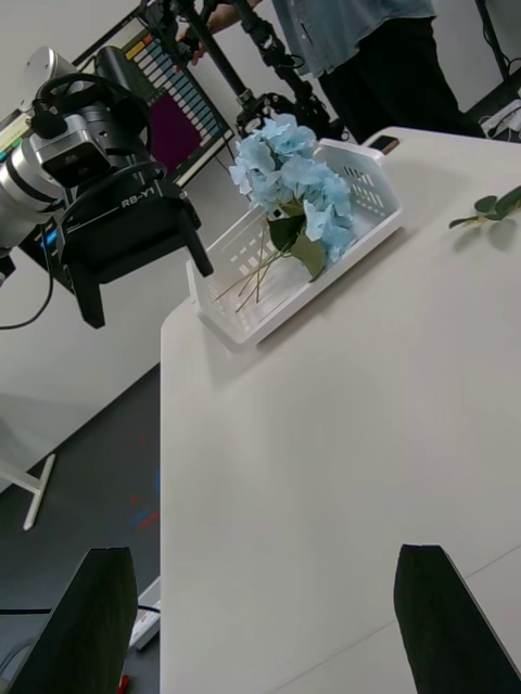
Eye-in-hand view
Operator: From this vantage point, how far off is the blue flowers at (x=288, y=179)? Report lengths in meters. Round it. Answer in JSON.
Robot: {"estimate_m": 0.6}
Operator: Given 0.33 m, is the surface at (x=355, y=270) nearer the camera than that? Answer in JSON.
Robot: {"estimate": false}
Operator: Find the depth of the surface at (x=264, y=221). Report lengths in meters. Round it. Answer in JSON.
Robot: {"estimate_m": 0.9}
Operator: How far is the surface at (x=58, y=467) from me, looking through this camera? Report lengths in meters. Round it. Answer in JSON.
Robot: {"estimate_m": 2.8}
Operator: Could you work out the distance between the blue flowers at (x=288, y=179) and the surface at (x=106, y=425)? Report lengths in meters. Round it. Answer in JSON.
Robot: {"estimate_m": 2.5}
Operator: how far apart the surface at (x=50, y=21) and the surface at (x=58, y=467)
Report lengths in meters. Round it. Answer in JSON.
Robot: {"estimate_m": 2.5}
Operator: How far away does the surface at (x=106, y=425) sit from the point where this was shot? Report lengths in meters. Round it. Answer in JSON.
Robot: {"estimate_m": 2.8}
